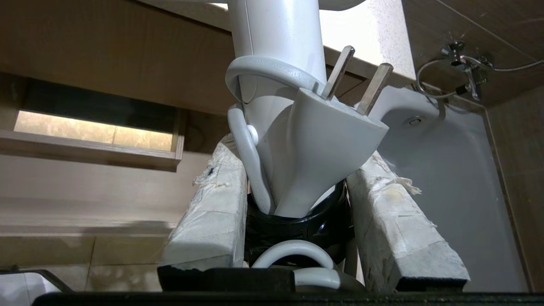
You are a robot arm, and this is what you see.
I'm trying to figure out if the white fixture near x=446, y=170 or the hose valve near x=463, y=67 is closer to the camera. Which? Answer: hose valve
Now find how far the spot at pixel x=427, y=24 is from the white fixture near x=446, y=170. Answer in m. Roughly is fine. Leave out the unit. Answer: 0.51
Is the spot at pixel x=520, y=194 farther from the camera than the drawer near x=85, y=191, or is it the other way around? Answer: spot at pixel x=520, y=194
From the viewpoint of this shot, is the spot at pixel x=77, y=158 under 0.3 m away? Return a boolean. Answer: false
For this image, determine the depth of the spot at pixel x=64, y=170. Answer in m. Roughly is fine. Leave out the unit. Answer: 0.68
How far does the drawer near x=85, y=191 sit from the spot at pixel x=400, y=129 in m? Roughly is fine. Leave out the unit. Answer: 0.95
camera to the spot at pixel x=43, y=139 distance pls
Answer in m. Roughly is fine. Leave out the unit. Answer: 0.62
